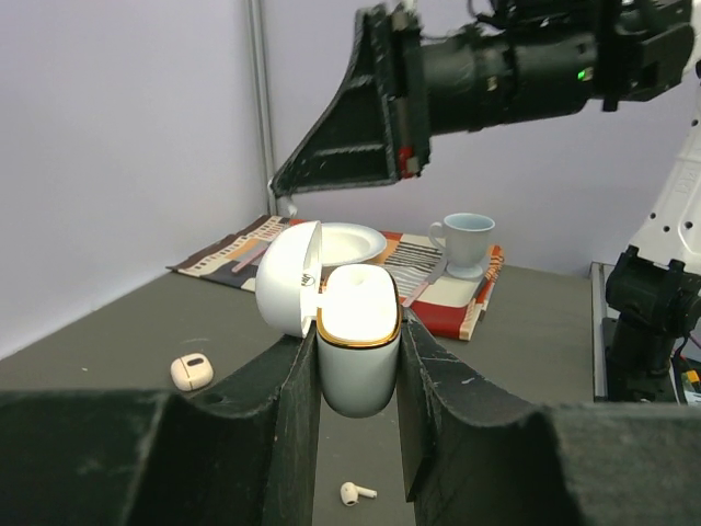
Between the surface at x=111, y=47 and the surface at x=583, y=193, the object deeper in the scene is the surface at x=583, y=193.
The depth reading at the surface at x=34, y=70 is 56 cm.
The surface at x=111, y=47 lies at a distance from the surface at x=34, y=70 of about 13 cm.
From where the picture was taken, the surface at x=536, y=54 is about 25 cm away.
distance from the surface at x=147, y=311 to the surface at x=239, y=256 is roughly 22 cm
